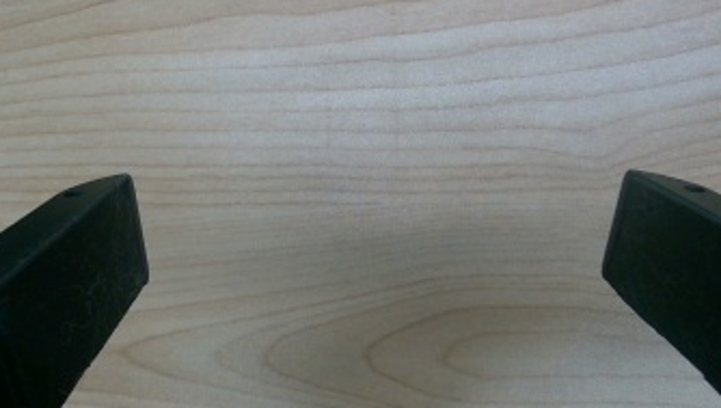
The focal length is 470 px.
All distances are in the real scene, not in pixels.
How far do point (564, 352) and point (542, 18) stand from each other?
0.10 m

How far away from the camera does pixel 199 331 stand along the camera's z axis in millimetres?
138

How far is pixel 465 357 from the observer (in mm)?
129

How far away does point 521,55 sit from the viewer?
145 millimetres

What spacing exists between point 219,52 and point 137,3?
4.0 centimetres

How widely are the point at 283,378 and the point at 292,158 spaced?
0.07 metres

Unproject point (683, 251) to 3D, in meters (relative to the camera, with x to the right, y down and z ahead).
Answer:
(0.052, 0.008, 0.077)

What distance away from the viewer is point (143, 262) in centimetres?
9.3

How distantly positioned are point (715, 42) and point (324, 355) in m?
0.14

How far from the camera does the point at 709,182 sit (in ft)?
0.43

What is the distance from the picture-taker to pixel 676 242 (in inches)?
3.06

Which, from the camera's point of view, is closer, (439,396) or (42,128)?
(439,396)

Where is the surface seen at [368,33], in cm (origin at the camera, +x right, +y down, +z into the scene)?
(0.2, -5.6, 15.2)

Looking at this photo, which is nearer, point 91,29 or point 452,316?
point 452,316

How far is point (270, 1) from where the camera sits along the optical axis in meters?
0.16

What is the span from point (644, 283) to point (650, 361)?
0.05 metres

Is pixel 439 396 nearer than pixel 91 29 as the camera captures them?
Yes

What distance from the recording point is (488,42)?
14.7 cm

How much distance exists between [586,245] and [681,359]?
1.42 inches

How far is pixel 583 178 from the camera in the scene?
135 millimetres

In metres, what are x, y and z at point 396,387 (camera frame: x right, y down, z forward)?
(0.010, 0.050, 0.129)
